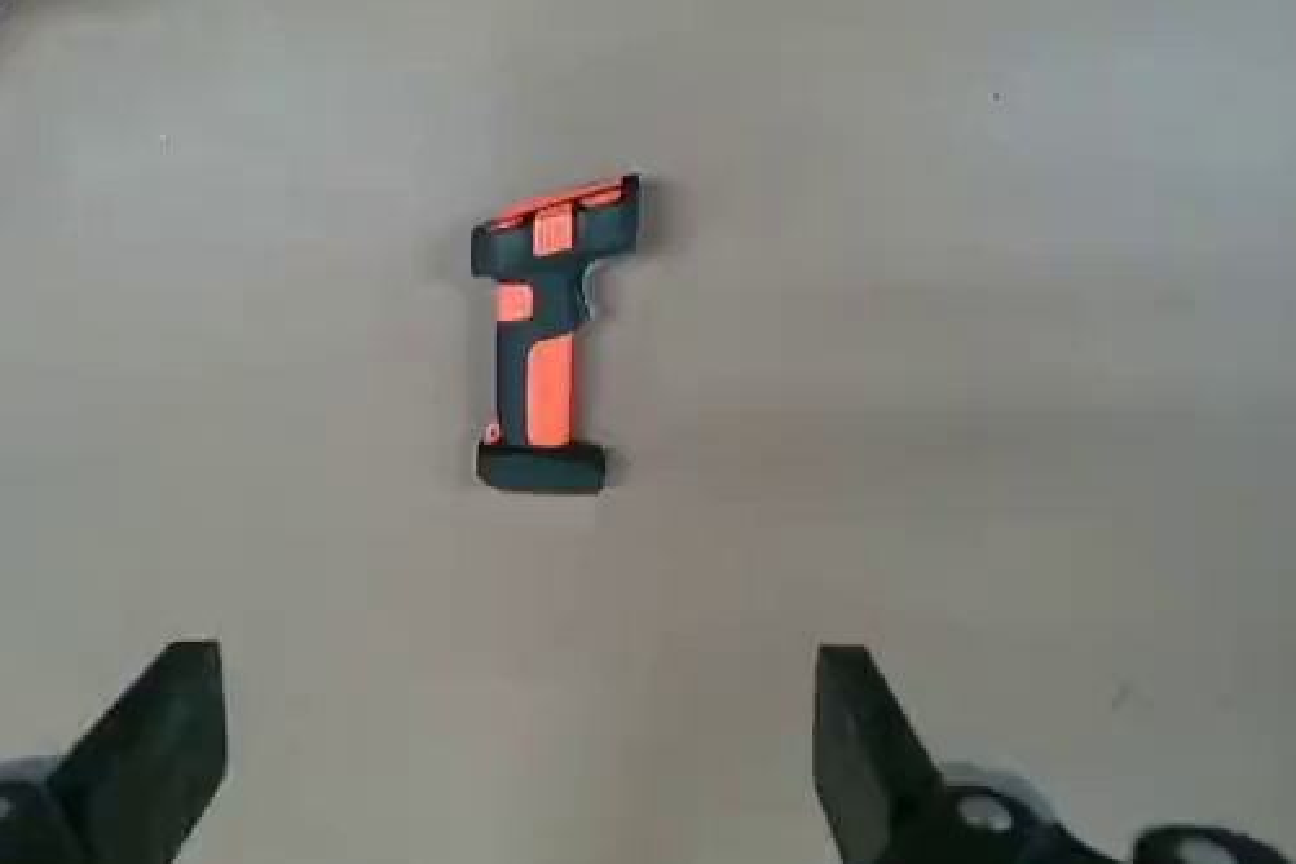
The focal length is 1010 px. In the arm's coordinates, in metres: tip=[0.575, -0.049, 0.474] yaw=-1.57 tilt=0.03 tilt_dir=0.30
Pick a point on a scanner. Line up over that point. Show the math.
Scanner: at (547, 329)
Where the gripper would land: (584, 340)
Gap right in the picture ~ -0.020 m
Gap up in the picture ~ 0.011 m
Picture right, in the arm's axes = (cos(yaw), sin(yaw)) = (cos(-1.57), sin(-1.57)) = (0.001, -1.000)
Picture up, in the arm's axes = (-sin(yaw), cos(yaw)) = (1.000, 0.001)
Move = gap right * picture right + gap up * picture up = -0.020 * (0.001, -1.000) + 0.011 * (1.000, 0.001) = (0.011, 0.020) m
Goal = tip + move = (0.575, -0.049) + (0.011, 0.020) = (0.586, -0.029) m
Distance to move = sqrt(0.011**2 + 0.020**2) = 0.023 m
Lined up to begin with (within 0.02 m)? 0.023 >= 0.02, so no
